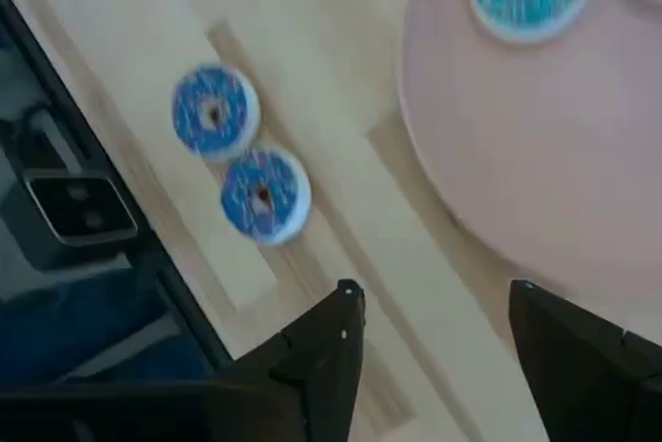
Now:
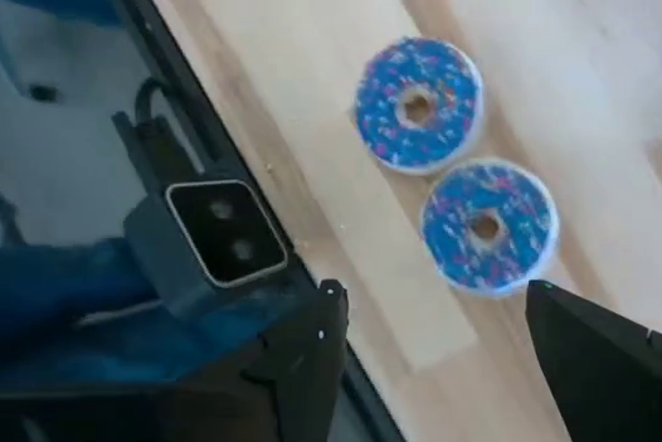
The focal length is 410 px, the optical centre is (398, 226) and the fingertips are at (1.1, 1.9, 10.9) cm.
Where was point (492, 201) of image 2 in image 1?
[259, 176]
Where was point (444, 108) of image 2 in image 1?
[225, 115]
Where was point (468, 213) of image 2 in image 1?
[246, 185]
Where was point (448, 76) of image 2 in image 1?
[227, 93]
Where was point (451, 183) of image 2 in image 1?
[234, 166]
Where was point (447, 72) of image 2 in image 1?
[226, 90]
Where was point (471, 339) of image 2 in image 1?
[273, 280]
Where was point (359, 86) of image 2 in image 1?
[172, 100]
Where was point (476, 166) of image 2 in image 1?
[249, 154]
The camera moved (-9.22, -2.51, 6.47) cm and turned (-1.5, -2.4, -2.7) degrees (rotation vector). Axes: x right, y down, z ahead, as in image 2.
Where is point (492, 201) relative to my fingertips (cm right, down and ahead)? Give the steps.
In image 1: (259, 176)
Lens distortion: small
Corrected for the turn = (259, 176) rotated by (1.5, 2.4, 2.7) degrees = (280, 160)
Parallax in x = 280 − 492 = -212 px
Pixels from centre = 280 − 398 = -118 px
Depth = (focal length × move right − pixels from centre × move ahead) / parallax = (410 × (-9.22) − (-118) × 6.47) / (-212) = (-3780.2 − (-763.46)) / (-212) = -3016.74 / (-212) = 14.2 cm
Right of the camera = (x − centre x) × depth / focal length = (492 − 398) × 14.2 / 410 = 3.3 cm
Down from the camera = (y − centre y) × depth / focal length = (201 − 226) × 14.2 / 410 = -0.9 cm
From the fingertips = (right, down, depth) − fingertips = (3.3, -0.9, 14.2) − (1.1, 1.9, 10.9) = (2.2, -2.8, 3.3) cm
Between the fingers? no
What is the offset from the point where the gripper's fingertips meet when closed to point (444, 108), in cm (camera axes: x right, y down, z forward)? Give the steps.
In image 1: (225, 115)
Lens distortion: small
Corrected for the turn = (225, 115) rotated by (1.5, 2.4, 2.7) degrees = (249, 98)
Parallax in x = 249 − 444 = -195 px
Pixels from centre = 249 − 398 = -149 px
Depth = (focal length × move right − pixels from centre × move ahead) / parallax = (410 × (-9.22) − (-149) × 6.47) / (-195) = (-3780.2 − (-964.03)) / (-195) = -2816.17 / (-195) = 14.4 cm
Right of the camera = (x − centre x) × depth / focal length = (444 − 398) × 14.4 / 410 = 1.6 cm
Down from the camera = (y − centre y) × depth / focal length = (108 − 226) × 14.4 / 410 = -4.1 cm
From the fingertips = (right, down, depth) − fingertips = (1.6, -4.1, 14.4) − (1.1, 1.9, 10.9) = (0.5, -6.0, 3.5) cm
Between the fingers? no
